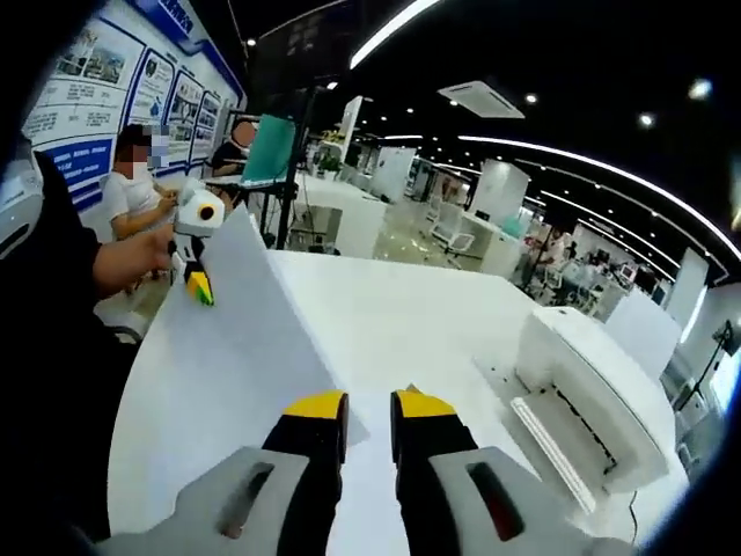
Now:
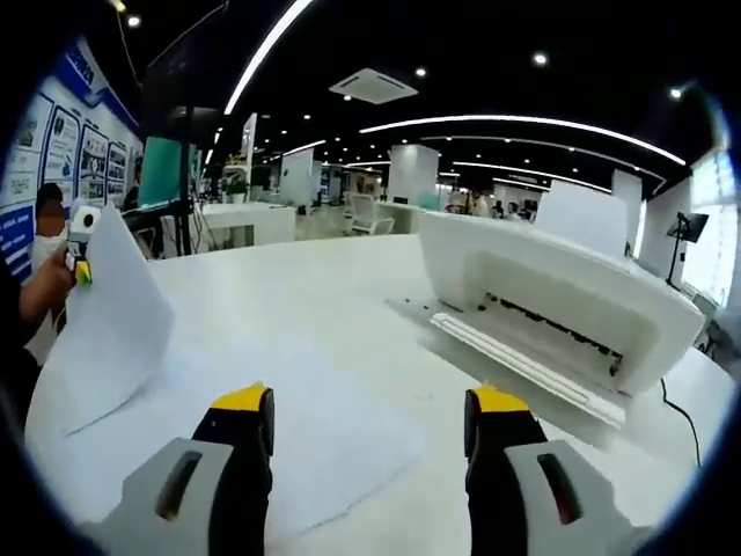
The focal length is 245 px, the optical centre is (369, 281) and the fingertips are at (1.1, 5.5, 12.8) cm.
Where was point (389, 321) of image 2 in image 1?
[473, 383]
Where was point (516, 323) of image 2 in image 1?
[562, 412]
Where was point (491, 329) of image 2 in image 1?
[544, 414]
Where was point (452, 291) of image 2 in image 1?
[528, 374]
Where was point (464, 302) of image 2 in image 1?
[534, 386]
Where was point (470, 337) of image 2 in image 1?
[531, 424]
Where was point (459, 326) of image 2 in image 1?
[527, 412]
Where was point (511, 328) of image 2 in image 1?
[557, 416]
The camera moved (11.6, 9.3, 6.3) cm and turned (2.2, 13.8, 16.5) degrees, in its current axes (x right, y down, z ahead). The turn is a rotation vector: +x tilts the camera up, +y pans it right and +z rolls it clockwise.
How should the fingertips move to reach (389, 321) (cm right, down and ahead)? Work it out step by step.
In image 1: (473, 383)
Lens distortion: too large to triangulate
Depth by eye ≈ 32.7 cm
Right of the camera = (x − centre x) × depth ÷ focal length = (389 − 369) × 32.7 ÷ 245 = 2.7 cm
Down from the camera = (y − centre y) × depth ÷ focal length = (321 − 281) × 32.7 ÷ 245 = 5.3 cm
Offset = (right, down, depth) − fingertips = (2.7, 5.3, 32.7) − (1.1, 5.5, 12.8) = (1.6, -0.2, 19.9) cm
Between the fingers? no
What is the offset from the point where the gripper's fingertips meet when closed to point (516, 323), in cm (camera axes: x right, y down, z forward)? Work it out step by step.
In image 1: (562, 412)
Lens distortion: too large to triangulate
Depth by eye ≈ 30.2 cm
Right of the camera ≈ 21.2 cm
Down from the camera ≈ 6.0 cm
Offset = (right, down, depth) − fingertips = (21.2, 6.0, 30.2) − (1.1, 5.5, 12.8) = (20.1, 0.5, 17.4) cm
Between the fingers? no
